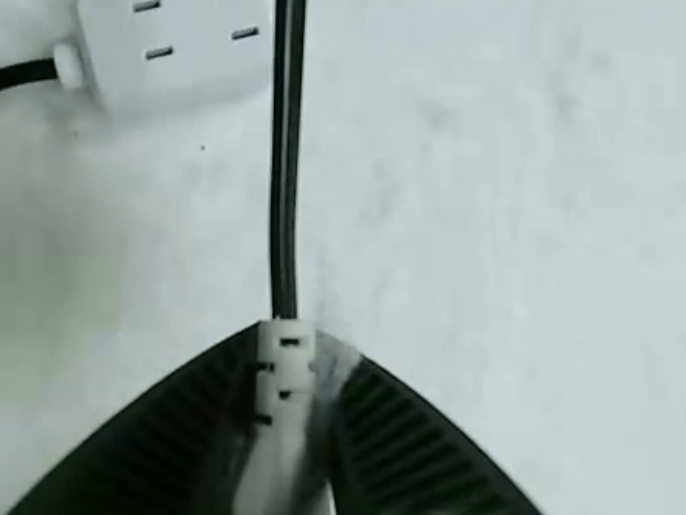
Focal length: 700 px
Operator: Point (601, 105) or point (448, 493), which one's closer?
Robot: point (448, 493)
Operator: Compute the depth of point (157, 293) in camera coordinates.
Robot: 18.9 centimetres
Operator: Tell me the distance between point (565, 507) and point (94, 366).
Robot: 13.9 centimetres
Operator: Give the depth of point (565, 507) relative to the camera.
Robot: 20.6 centimetres
Operator: Checking: how far is point (537, 329) from my camera right now?
Robot: 20.9 centimetres
Operator: I need the actual distance from point (448, 493) to point (537, 329), not the on-screen one.
Robot: 12.5 centimetres
